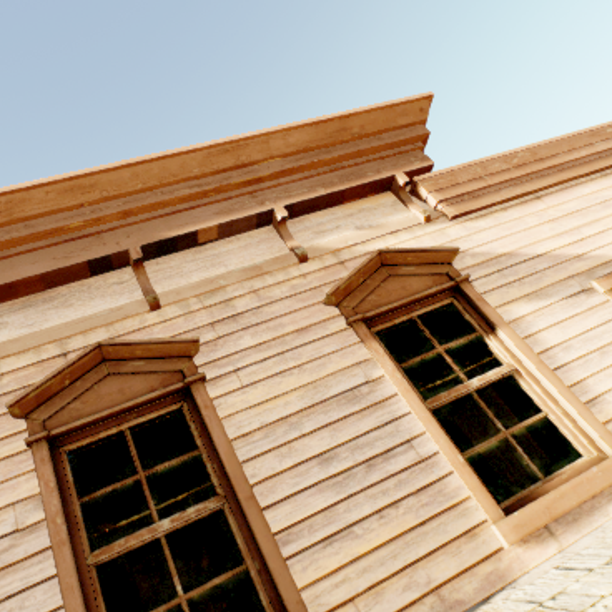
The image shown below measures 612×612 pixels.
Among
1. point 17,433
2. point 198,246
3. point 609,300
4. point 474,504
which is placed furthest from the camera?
point 609,300

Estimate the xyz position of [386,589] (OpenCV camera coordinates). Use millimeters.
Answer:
(443, 1638, 3378)

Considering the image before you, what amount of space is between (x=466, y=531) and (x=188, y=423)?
6.35ft

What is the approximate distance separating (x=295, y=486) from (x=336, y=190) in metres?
2.82

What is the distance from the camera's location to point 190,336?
13.7 ft

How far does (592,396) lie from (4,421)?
4.34 m

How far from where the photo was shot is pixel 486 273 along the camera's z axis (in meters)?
5.11

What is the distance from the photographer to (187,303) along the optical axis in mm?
4377

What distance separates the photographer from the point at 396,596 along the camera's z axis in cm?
337

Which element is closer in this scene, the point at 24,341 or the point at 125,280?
the point at 24,341

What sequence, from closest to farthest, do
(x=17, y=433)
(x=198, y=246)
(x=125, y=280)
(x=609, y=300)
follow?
1. (x=17, y=433)
2. (x=125, y=280)
3. (x=198, y=246)
4. (x=609, y=300)

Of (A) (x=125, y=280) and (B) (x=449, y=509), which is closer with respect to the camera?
(B) (x=449, y=509)

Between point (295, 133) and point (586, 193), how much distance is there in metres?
3.26

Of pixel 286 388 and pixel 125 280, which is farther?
pixel 125 280

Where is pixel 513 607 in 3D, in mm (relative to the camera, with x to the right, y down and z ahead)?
(1061, 1569, 3141)

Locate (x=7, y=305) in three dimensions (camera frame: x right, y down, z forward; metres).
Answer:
(-2.44, -0.01, 4.08)

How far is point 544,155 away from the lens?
20.2ft

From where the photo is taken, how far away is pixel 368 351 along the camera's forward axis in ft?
14.4

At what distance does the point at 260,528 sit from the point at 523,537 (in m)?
1.63

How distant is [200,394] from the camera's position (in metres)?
3.88

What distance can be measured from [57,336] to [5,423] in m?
0.73

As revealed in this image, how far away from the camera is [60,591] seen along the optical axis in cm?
302

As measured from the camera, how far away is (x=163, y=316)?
14.0ft
